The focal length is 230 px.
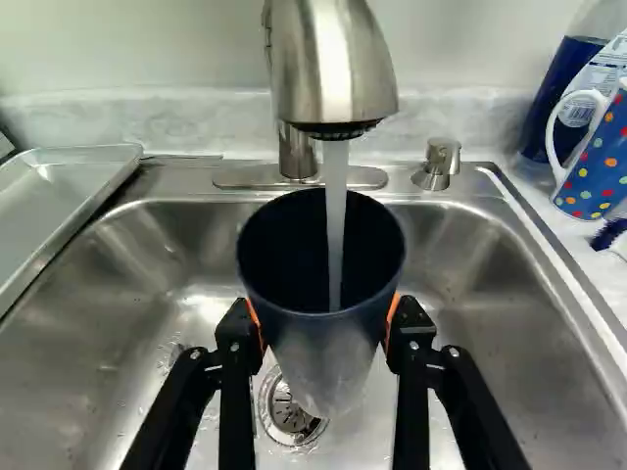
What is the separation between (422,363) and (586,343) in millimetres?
200

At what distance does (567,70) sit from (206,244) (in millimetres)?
522

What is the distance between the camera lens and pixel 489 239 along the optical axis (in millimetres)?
295

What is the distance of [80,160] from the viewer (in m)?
0.374

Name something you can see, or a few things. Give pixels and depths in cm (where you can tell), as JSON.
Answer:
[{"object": "bottle", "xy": [553, 94], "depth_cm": 27.3}, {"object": "dark blue cup", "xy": [322, 338]}, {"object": "faucet", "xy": [333, 69], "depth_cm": 8.3}, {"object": "metal tray", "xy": [64, 201], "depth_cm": 30.5}, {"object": "soap knob", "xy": [440, 162], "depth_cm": 30.8}, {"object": "sink drain", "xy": [289, 406], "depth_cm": 34.9}]

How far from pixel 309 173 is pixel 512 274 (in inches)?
10.97

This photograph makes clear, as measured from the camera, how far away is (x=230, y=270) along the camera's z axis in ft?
1.346

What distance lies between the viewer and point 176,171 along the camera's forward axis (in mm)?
364

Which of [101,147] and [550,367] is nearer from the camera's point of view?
[550,367]

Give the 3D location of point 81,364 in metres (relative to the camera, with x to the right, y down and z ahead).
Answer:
(-0.293, 0.146, 0.274)

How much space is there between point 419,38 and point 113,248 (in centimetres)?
49.8

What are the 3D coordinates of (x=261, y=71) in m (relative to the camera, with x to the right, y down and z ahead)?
(-0.090, -0.253, 0.338)

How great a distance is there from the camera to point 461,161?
37.3 cm

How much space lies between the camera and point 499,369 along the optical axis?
279 mm

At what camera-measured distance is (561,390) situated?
0.666 ft

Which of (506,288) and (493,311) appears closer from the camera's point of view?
(506,288)

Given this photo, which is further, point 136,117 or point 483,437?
point 136,117

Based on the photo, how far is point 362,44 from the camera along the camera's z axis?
0.274 ft
